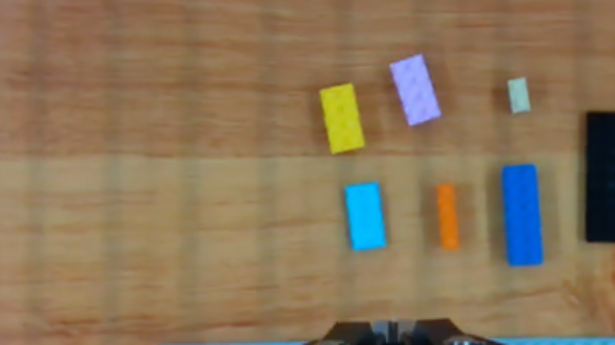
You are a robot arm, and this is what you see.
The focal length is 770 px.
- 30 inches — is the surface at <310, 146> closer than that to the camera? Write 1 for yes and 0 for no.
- 1
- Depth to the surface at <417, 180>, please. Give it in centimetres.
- 38.4 centimetres.
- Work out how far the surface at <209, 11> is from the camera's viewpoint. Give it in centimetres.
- Approximately 40.3 centimetres.
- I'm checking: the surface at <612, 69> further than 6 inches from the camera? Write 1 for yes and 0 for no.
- 1
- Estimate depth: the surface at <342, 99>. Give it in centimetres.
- 38.1 centimetres from the camera.
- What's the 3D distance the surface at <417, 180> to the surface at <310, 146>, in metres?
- It comes to 0.057 metres.
